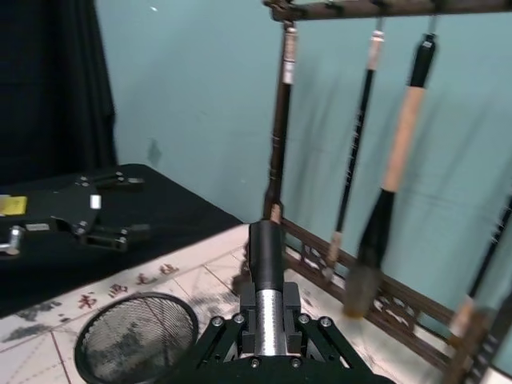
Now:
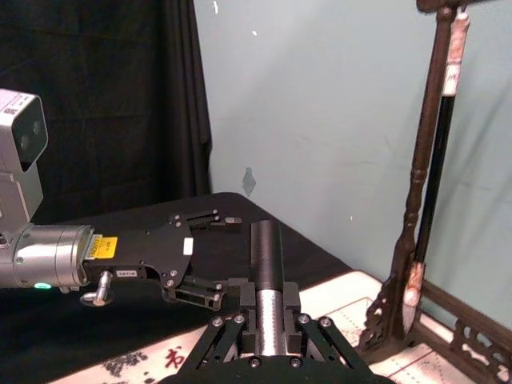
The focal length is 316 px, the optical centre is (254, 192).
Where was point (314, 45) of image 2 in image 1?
[208, 28]
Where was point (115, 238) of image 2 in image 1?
[24, 197]
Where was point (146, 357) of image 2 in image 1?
[60, 303]
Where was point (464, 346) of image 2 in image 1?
[305, 259]
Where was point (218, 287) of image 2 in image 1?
[123, 232]
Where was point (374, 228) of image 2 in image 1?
[259, 187]
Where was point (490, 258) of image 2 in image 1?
[332, 202]
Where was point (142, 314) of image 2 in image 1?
[52, 271]
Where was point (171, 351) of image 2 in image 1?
[84, 296]
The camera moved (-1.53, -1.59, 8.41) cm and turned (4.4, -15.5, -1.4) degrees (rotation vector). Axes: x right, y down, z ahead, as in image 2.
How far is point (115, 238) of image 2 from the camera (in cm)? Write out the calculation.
Same point in image 1: (24, 197)
Lens distortion: small
With the camera's turn undone = (24, 197) rotated by (-4.4, 15.5, 1.4) degrees = (135, 215)
Disparity in y = 215 - 238 = -23 px
Pixels from centre = 215 - 192 = 23 px
Depth = (focal length * move down - pixels from centre * move ahead) / disparity = (316 * (-1.59) - 23 * 8.41) / (-23) = (-502.44 - 193.43) / (-23) = -695.87 / (-23) = 30.3 cm
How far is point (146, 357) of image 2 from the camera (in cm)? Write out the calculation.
Same point in image 1: (60, 303)
Lens distortion: small
With the camera's turn undone = (60, 303) rotated by (-4.4, 15.5, 1.4) degrees = (157, 313)
Disparity in y = 313 - 357 = -44 px
Pixels from centre = 313 - 192 = 121 px
Depth = (focal length * move down - pixels from centre * move ahead) / disparity = (316 * (-1.59) - 121 * 8.41) / (-44) = (-502.44 - 1017.61) / (-44) = -1520.05 / (-44) = 34.5 cm
